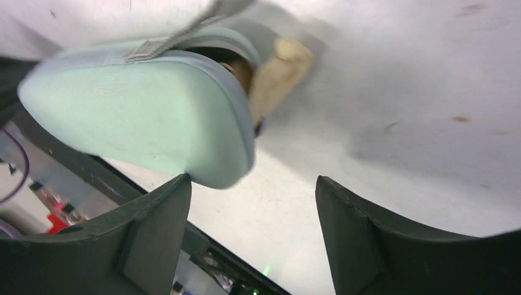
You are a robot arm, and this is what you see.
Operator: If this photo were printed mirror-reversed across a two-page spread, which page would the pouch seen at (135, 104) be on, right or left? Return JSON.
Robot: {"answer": "right"}
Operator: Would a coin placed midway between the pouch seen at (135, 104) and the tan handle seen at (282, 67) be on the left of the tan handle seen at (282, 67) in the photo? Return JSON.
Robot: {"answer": "yes"}
